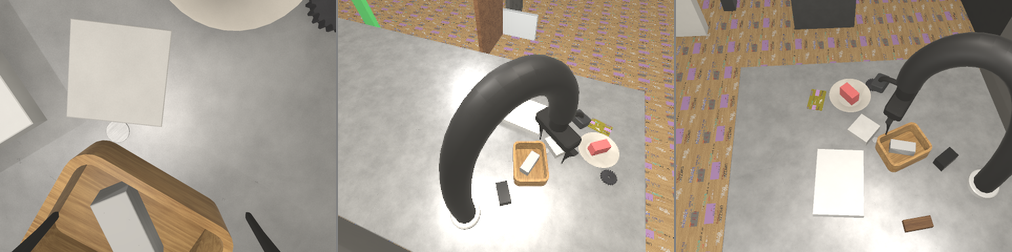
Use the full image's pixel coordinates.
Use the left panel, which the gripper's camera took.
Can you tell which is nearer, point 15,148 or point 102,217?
point 102,217

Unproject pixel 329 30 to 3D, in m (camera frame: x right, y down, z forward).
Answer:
(0.140, -0.083, 0.195)

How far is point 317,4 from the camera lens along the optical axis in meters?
0.19

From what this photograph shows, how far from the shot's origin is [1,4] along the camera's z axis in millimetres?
191

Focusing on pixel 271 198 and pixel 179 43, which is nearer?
pixel 179 43

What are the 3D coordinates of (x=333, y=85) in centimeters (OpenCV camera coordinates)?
(15.2, -3.7, 20.6)

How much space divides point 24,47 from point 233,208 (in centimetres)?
24.5

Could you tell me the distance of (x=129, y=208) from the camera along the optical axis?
0.604 feet

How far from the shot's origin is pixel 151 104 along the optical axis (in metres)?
0.18

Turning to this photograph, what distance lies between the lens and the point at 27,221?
22.1 centimetres

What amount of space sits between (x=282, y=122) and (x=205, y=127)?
7.3 centimetres

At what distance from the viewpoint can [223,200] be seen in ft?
0.73

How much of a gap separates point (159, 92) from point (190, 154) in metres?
0.07

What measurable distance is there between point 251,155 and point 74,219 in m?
0.18

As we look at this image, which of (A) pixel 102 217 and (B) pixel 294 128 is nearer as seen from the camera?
(A) pixel 102 217

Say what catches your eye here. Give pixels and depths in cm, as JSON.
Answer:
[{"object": "block", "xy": [126, 219], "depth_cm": 18.6}, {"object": "tray", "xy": [142, 177], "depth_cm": 17.4}, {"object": "coin", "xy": [117, 131], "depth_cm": 20.7}, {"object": "box", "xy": [117, 72], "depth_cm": 17.6}]

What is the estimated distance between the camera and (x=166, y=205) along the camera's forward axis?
17.0 cm

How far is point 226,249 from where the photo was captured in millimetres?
177
